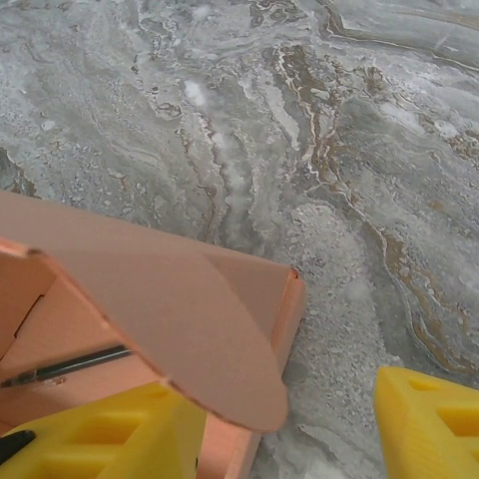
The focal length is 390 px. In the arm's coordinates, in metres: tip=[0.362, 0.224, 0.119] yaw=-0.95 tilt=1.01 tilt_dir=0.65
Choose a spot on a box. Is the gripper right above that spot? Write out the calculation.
Box: pixel (60, 309)
Spot straight below the gripper: (303, 434)
Error right in the image ≈ -0.132 m
Error up in the image ≈ 0.065 m
Image right, in the arm's axes = (cos(yaw), sin(yaw)) = (cos(-0.95), sin(-0.95)) = (0.582, -0.813)
Image up, in the arm's axes = (-sin(yaw), cos(yaw)) = (0.813, 0.582)
Move = error right × image right + error up × image up = -0.132 × (0.582, -0.813) + 0.065 × (0.813, 0.582) = (-0.024, 0.145) m
Target = tip + move = (0.362, 0.224) + (-0.024, 0.145) = (0.338, 0.369) m
Length of the move = √((-0.024)² + 0.145²) = 0.147 m
Lined up (within 0.02 m)? 0.147 ≥ 0.02, so no
